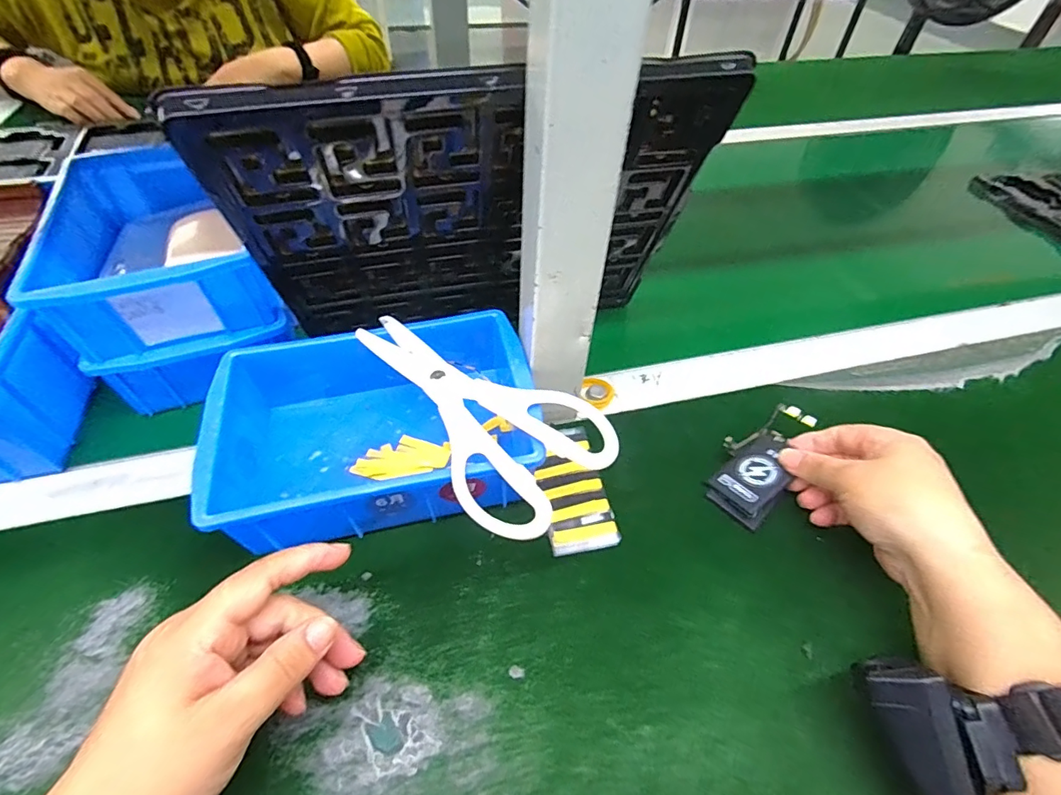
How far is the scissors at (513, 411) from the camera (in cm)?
30.9
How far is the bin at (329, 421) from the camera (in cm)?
33.3
